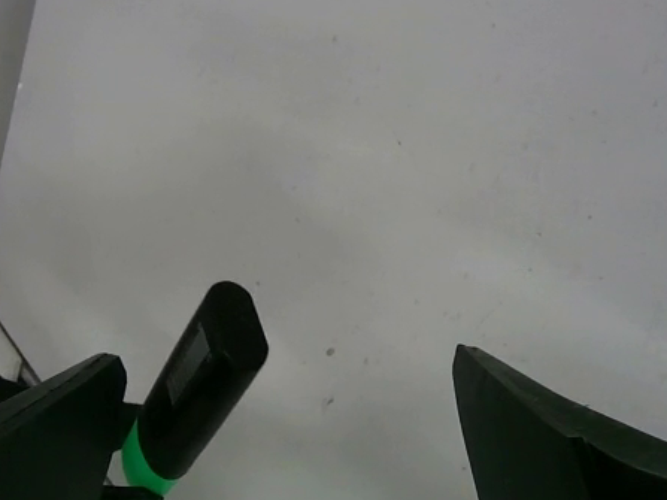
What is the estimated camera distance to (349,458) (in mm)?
304

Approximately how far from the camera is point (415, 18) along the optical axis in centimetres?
30.2

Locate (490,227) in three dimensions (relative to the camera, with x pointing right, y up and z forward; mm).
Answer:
(69, 10, 265)

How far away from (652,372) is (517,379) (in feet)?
0.426

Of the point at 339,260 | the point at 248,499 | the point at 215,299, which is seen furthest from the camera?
the point at 248,499

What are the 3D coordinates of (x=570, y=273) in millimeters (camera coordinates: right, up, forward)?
(95, -10, 241)

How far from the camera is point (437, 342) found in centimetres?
27.6

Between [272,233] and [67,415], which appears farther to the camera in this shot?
[272,233]

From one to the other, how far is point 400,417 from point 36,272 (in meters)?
0.440

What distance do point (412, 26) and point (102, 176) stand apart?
1.024ft

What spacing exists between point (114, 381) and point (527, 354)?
0.174 metres

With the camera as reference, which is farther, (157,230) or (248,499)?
(157,230)

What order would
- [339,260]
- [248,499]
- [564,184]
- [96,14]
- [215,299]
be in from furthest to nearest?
1. [96,14]
2. [248,499]
3. [339,260]
4. [564,184]
5. [215,299]

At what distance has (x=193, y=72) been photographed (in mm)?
423

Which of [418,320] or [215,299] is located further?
[418,320]

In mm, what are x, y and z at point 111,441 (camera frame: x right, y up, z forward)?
(-53, -45, 135)

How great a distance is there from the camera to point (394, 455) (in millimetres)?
286

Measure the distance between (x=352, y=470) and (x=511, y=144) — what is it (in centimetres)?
17.9

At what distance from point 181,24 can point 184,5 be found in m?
0.014

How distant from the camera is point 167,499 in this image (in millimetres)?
404

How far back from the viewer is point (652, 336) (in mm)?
219

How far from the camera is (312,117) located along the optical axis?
0.342 m

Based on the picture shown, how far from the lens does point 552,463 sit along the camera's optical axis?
0.089 metres
